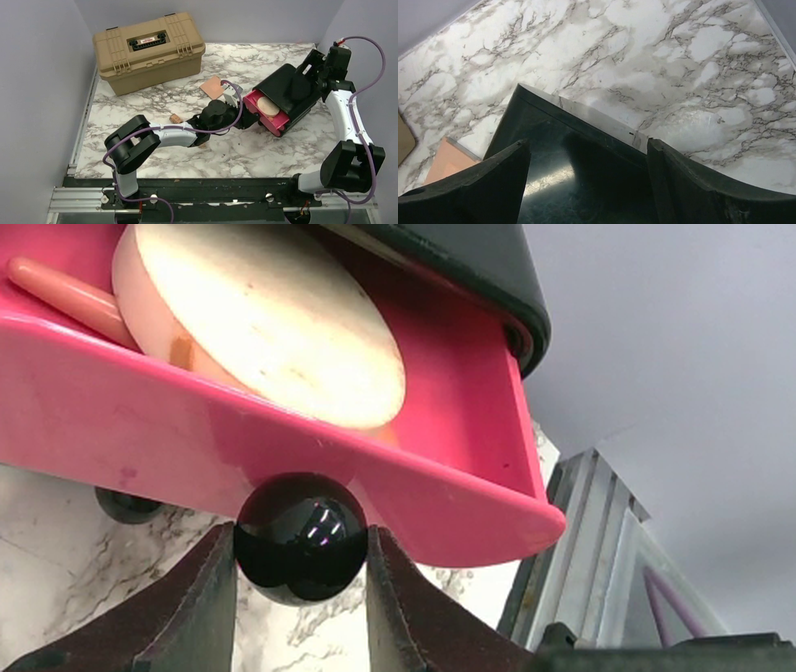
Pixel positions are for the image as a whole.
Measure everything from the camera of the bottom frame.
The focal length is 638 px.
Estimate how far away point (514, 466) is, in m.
0.204
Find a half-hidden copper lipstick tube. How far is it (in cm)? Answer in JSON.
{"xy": [67, 299], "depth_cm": 14.9}
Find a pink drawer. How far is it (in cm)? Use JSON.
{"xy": [132, 412], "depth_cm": 12.2}
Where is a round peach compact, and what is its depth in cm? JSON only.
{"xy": [253, 307], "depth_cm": 16.3}
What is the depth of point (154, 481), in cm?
14.5
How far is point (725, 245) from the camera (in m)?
0.454
